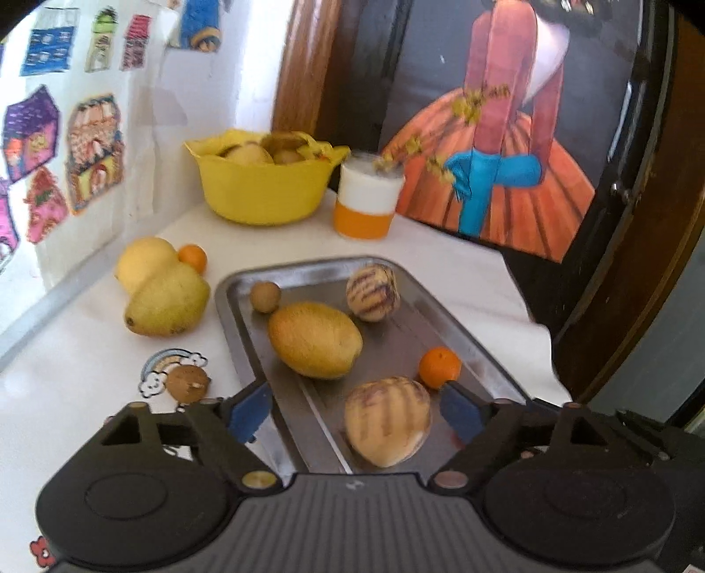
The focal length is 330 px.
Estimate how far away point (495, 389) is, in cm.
25.5
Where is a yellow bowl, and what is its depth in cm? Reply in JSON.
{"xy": [265, 190], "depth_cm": 34.6}
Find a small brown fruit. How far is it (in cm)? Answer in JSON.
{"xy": [265, 296], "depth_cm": 27.3}
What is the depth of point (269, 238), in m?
0.386
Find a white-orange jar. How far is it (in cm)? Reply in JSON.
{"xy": [369, 201], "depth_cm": 38.8}
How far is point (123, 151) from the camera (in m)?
0.242
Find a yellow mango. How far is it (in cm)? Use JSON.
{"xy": [314, 340], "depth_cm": 20.8}
